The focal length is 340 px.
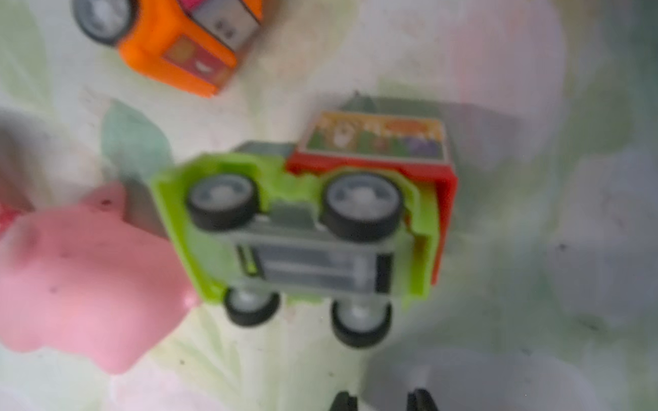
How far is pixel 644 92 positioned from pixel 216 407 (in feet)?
0.48

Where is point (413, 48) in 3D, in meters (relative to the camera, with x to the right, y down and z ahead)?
(0.021, -0.036, 0.082)

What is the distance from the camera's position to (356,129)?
0.251ft

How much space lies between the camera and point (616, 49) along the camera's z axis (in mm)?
73

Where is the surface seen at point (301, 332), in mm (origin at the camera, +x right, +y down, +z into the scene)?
(-7, 35, 102)

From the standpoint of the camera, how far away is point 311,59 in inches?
3.43

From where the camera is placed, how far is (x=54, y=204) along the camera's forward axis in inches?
4.28

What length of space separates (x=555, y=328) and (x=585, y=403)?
0.03 metres

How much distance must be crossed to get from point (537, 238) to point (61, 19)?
0.441ft

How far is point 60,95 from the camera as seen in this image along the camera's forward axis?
0.333 feet

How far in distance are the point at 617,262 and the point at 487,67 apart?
0.06 meters

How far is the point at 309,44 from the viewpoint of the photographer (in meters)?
0.09

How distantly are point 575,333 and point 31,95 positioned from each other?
161 mm

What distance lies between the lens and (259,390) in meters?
0.11

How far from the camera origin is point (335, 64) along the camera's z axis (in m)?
0.09

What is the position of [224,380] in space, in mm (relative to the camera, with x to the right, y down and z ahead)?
(-32, 51, 110)

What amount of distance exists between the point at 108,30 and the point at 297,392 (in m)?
0.10

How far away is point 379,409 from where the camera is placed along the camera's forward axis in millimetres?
103
